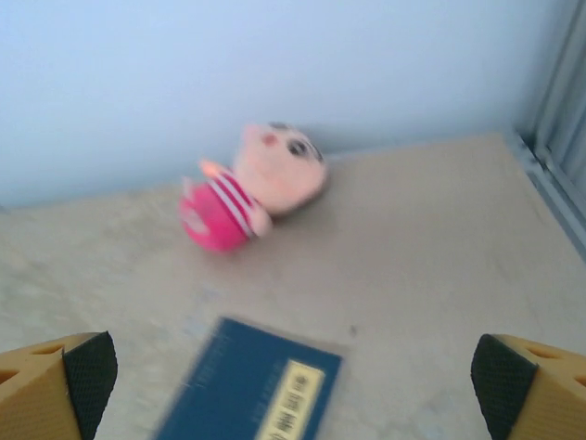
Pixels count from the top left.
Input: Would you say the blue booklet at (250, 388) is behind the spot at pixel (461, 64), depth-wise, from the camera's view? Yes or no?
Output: no
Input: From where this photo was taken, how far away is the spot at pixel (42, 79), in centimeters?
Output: The spot at pixel (42, 79) sits 48.2 cm from the camera.
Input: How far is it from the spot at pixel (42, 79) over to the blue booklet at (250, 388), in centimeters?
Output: The straight-line distance between the spot at pixel (42, 79) and the blue booklet at (250, 388) is 48.0 cm.
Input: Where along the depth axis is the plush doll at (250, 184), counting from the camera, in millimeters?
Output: From the lens, the plush doll at (250, 184) is about 396 mm away.
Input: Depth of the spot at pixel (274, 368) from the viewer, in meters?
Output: Along the camera's viewing axis, the spot at pixel (274, 368) is 0.317 m out.
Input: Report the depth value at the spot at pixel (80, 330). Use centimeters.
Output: The spot at pixel (80, 330) appears at a camera distance of 39.5 cm.
